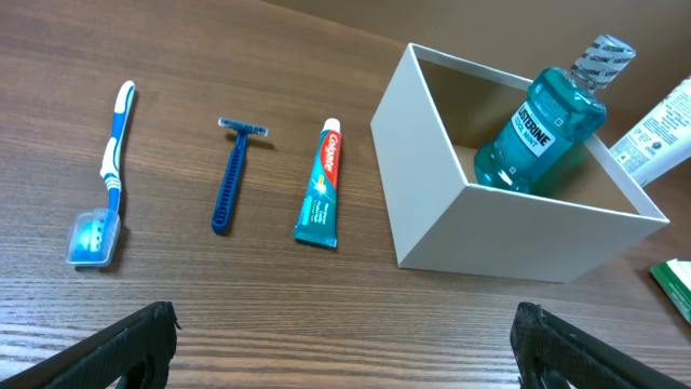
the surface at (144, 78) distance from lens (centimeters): 33.6
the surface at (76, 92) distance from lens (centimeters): 29.8
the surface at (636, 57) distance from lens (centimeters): 66.9
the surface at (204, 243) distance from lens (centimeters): 24.6
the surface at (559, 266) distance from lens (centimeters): 30.8
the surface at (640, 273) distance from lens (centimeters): 38.8
